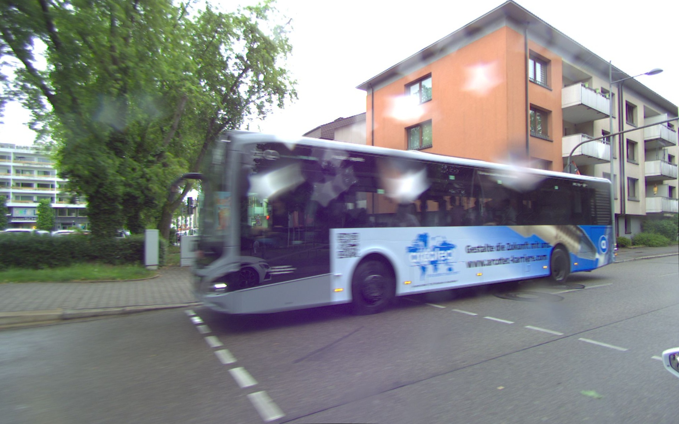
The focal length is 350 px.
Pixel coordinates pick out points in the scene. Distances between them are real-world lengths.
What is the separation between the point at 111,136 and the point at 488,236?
39.8 feet

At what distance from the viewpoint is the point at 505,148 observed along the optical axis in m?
17.2

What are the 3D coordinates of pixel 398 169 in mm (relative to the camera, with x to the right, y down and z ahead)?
(1078, -845, 6728)

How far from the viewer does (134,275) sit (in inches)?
376

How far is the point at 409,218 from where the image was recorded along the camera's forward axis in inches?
287

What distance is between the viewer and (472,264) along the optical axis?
7.45 metres

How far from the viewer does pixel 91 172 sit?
11.7 meters

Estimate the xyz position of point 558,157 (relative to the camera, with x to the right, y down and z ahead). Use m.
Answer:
(12.50, -3.20, 20.15)

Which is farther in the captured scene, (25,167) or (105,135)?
(25,167)

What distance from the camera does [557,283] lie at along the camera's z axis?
895 cm

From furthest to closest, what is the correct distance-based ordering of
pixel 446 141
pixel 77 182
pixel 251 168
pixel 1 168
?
pixel 1 168, pixel 446 141, pixel 77 182, pixel 251 168

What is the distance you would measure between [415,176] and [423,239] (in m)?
1.19

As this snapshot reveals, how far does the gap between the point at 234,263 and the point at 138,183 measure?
9.55 m

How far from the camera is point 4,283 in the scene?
783cm

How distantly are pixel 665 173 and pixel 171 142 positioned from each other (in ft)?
121

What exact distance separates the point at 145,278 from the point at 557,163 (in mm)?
21248

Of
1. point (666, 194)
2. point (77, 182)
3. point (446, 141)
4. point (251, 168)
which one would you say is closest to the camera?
point (251, 168)

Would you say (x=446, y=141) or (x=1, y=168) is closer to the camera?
(x=446, y=141)

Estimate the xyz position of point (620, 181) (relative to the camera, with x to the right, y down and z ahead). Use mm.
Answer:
(20296, -2287, 25390)

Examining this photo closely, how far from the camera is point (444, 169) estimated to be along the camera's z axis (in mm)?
7132

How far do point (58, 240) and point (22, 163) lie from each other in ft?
309

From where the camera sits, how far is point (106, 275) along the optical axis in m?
9.25

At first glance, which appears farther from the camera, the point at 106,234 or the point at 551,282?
the point at 106,234
